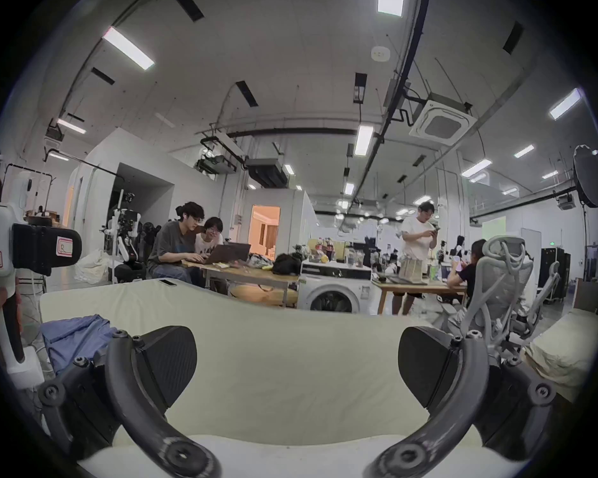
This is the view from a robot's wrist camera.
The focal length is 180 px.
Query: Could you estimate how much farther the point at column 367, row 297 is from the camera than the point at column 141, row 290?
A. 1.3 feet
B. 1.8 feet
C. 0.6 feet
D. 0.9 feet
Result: B.
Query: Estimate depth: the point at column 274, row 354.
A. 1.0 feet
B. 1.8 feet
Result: B.
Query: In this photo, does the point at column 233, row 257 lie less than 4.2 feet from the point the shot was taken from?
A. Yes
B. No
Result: B.
